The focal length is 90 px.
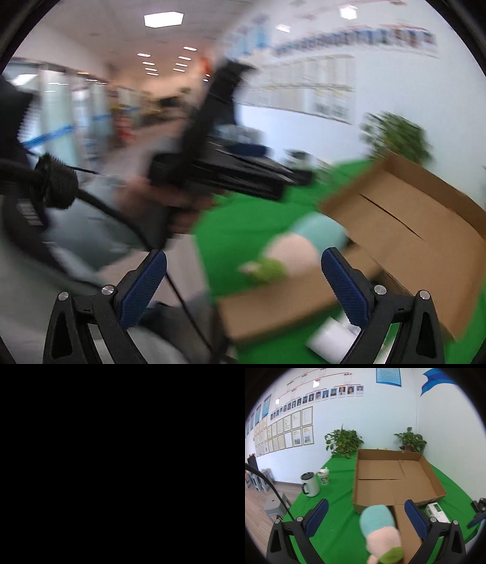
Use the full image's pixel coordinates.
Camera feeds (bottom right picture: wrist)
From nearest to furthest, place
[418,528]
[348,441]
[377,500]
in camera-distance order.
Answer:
[418,528], [377,500], [348,441]

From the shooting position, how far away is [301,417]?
43.65 inches

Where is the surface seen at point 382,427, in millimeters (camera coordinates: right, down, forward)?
(237, -594, 1146)

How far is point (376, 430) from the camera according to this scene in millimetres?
1171

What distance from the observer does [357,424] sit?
3.777 ft

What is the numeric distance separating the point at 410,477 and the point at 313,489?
52.0 cm

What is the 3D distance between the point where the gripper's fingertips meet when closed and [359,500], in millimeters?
241

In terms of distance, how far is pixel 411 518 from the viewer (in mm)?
81

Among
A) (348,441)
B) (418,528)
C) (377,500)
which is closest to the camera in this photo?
(418,528)

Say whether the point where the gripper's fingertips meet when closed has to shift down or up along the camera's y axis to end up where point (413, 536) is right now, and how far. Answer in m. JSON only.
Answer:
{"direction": "down", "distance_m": 0.131}

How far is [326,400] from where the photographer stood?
1.000 m

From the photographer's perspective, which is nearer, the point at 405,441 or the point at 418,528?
the point at 418,528

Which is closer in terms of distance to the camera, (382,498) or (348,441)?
(382,498)

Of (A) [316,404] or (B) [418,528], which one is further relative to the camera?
(A) [316,404]

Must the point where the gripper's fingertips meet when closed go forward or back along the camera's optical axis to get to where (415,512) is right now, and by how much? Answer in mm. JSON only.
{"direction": "back", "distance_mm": 56}

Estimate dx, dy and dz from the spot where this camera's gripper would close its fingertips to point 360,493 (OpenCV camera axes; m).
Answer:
(-0.020, 0.056, 0.252)

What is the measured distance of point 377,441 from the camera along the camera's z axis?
4.067ft

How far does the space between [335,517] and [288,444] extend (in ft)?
6.238

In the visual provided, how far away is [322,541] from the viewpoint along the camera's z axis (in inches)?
8.65

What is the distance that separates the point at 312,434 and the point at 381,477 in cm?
139.5

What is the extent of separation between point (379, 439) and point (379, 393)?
700mm

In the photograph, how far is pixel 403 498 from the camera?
0.367m

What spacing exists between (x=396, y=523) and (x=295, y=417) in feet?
6.552

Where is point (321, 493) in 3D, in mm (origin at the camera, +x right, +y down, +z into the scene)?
(-241, 118, 457)

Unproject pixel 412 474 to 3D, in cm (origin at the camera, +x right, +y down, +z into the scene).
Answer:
(26.4, 2.0, 47.6)

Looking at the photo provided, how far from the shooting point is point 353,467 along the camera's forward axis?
2.414 feet

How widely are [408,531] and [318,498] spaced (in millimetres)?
424
